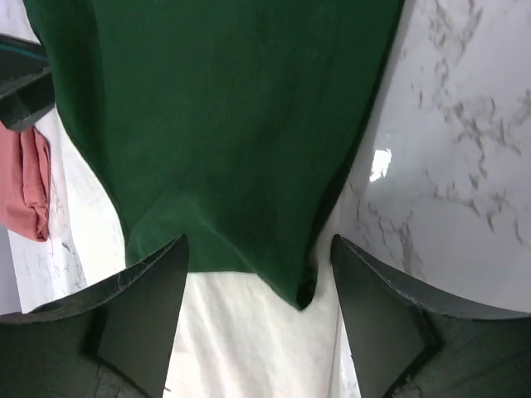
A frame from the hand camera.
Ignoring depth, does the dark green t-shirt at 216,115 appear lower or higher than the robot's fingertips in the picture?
higher
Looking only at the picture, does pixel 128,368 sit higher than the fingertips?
no
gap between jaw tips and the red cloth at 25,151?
383mm
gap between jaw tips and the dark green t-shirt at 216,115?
74mm
